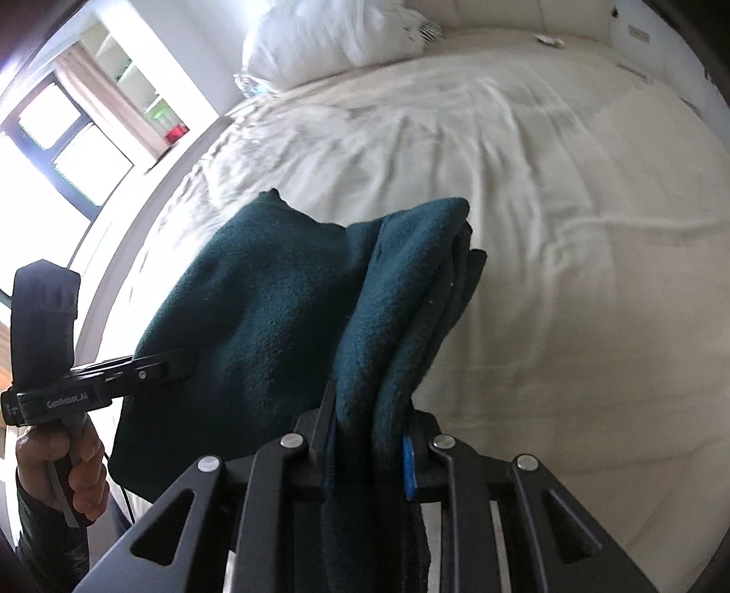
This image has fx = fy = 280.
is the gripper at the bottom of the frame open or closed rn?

It's closed, with material pinched between its jaws.

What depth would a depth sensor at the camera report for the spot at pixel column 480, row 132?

The camera is 35.2 cm from the spot at pixel column 480, row 132.

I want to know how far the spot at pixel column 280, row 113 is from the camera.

68.7 cm or so.

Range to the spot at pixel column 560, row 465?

Around 15.2 cm.

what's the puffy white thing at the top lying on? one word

Bed

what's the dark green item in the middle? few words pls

A piece of fabric

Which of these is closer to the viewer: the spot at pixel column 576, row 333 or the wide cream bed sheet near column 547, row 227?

The spot at pixel column 576, row 333.

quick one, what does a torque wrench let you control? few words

How tightly a bolt is turned

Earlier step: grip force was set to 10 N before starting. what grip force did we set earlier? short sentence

The grip force was set to 10 N.

